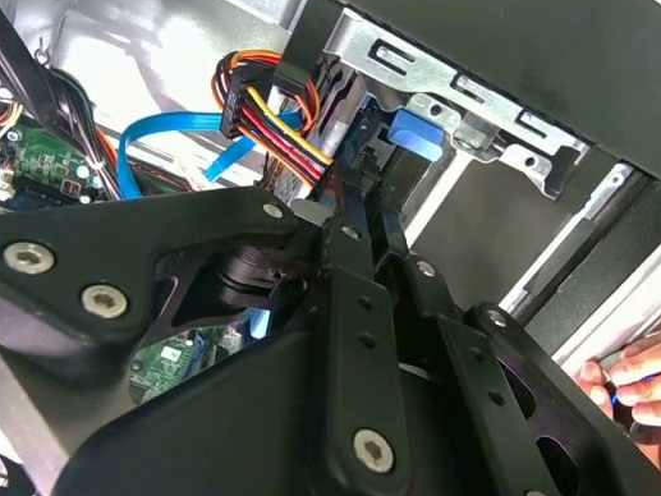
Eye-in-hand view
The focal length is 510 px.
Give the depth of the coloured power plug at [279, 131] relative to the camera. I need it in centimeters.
15.8 cm
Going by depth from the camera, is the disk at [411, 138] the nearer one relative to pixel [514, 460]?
No
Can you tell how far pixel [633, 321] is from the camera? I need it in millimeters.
415 mm
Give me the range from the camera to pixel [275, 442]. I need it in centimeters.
7.0 cm
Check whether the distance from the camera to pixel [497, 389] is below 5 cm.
No
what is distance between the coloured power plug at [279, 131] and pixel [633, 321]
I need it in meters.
0.380 m
